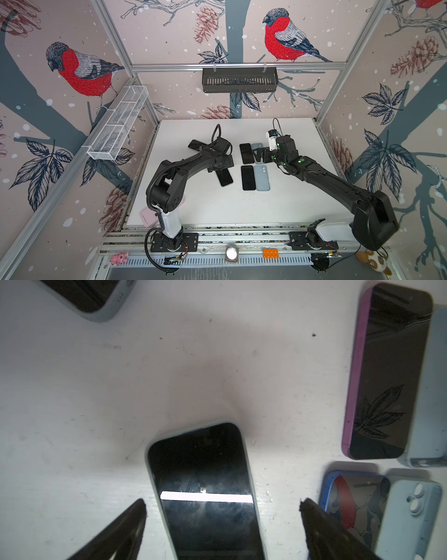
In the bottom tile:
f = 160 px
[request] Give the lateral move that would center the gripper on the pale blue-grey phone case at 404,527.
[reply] 0.210 m to the right.
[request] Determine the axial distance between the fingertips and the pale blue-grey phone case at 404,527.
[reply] 0.045 m.
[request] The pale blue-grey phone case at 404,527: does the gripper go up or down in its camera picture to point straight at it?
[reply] Down.
